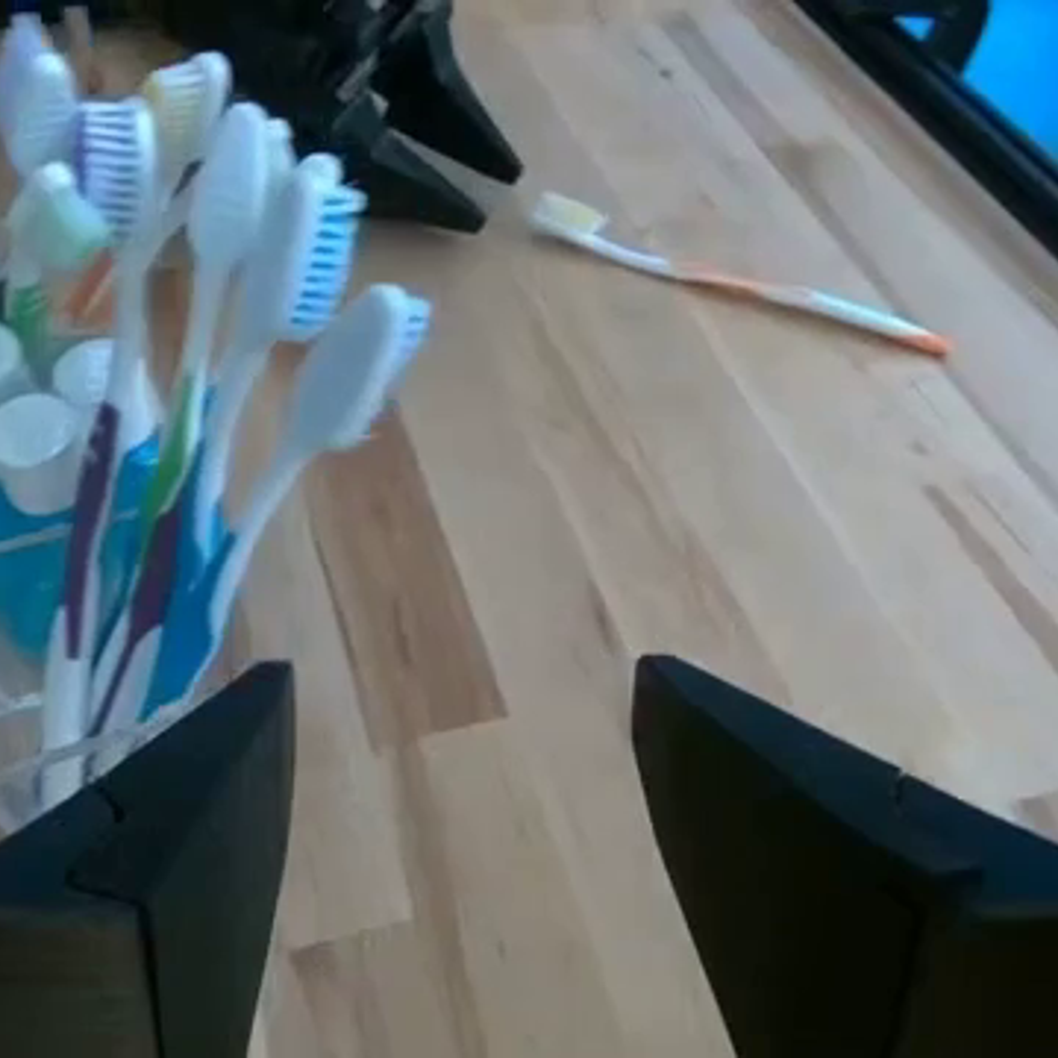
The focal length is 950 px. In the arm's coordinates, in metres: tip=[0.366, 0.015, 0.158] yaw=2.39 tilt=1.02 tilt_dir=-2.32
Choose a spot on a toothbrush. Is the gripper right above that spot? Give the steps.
Toothbrush: pixel (562, 218)
Spot straight below the gripper: (442, 1005)
Error right in the picture ≈ 0.066 m
Error up in the picture ≈ 0.322 m
Picture right, in the arm's axes = (cos(yaw), sin(yaw)) = (cos(2.39), sin(2.39)) = (-0.731, 0.683)
Picture up, in the arm's axes = (-sin(yaw), cos(yaw)) = (-0.683, -0.731)
Move = error right * picture right + error up * picture up = 0.066 * (-0.731, 0.683) + 0.322 * (-0.683, -0.731) = (-0.268, -0.190) m
Goal = tip + move = (0.366, 0.015) + (-0.268, -0.190) = (0.098, -0.175) m
Length of the move = sqrt((-0.268)^2 + (-0.190)^2) = 0.329 m
Lined up (within 0.02 m)? 0.329 >= 0.02, so no
